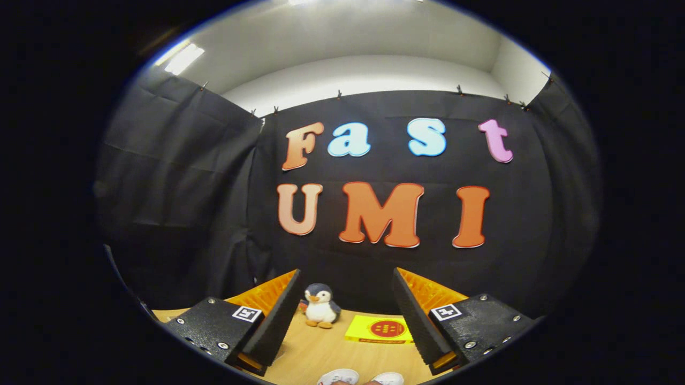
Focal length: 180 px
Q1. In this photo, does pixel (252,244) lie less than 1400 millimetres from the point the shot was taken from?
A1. Yes.

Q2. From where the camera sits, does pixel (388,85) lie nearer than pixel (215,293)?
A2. No.

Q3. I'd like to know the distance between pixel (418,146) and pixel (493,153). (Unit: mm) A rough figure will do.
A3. 406 millimetres.

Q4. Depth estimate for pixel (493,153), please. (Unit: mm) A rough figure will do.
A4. 612 millimetres.

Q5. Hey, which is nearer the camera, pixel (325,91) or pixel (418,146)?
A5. Pixel (418,146).

